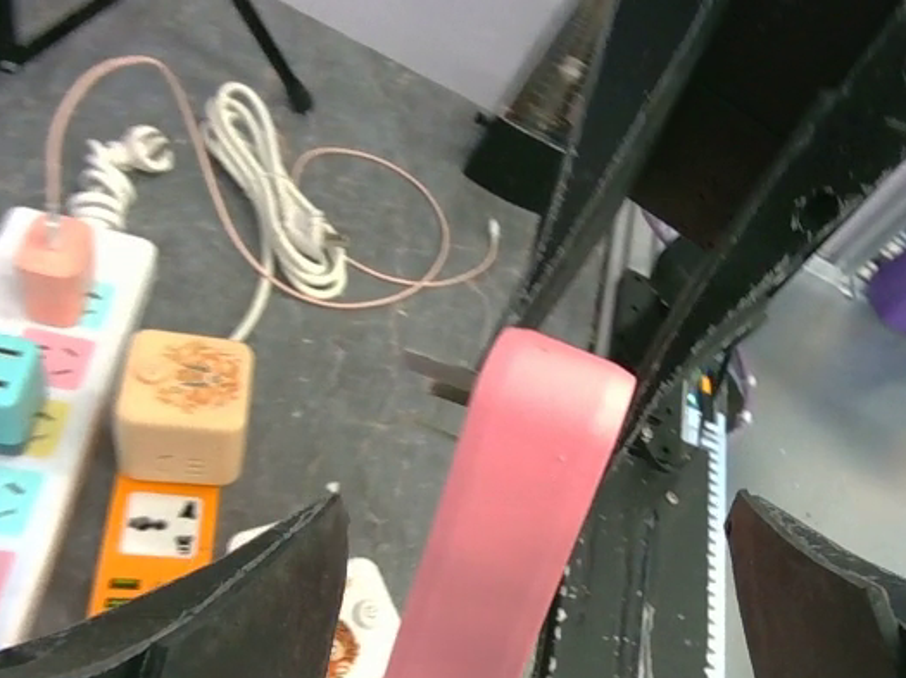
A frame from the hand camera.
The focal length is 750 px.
After mirroring the image top-to-bottom, on which side of the gripper, left or right, would the orange socket strip sit?
Answer:
Left.
Sliding the camera sideways to get the plug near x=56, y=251 out of the shot quickest, which way should it move, right or left?
Answer:
Right.
